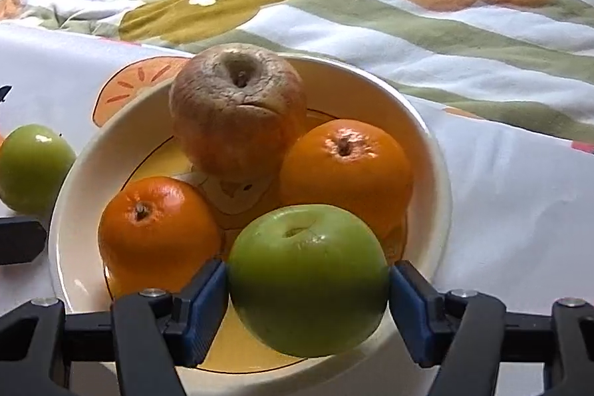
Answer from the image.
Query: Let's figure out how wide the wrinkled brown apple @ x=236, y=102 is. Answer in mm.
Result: 65
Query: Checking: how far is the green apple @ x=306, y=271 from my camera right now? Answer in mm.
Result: 127
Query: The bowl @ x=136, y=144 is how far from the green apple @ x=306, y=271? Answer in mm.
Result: 190
